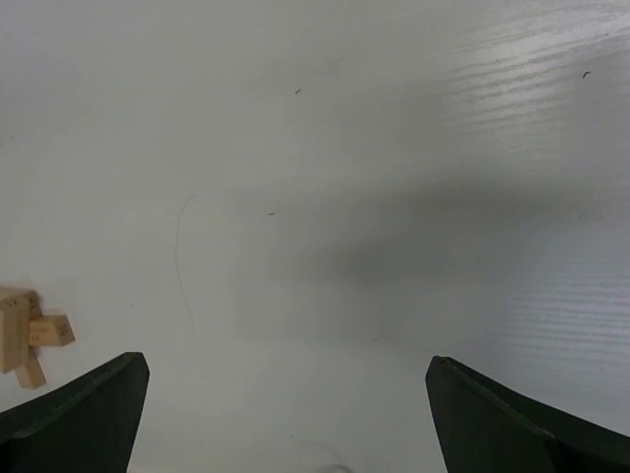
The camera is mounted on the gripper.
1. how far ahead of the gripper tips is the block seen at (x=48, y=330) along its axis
Still 172 mm.
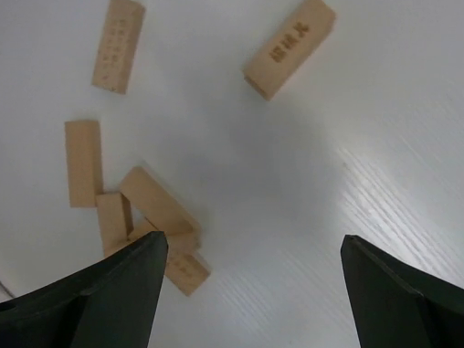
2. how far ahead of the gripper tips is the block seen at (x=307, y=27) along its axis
Still 176 mm.
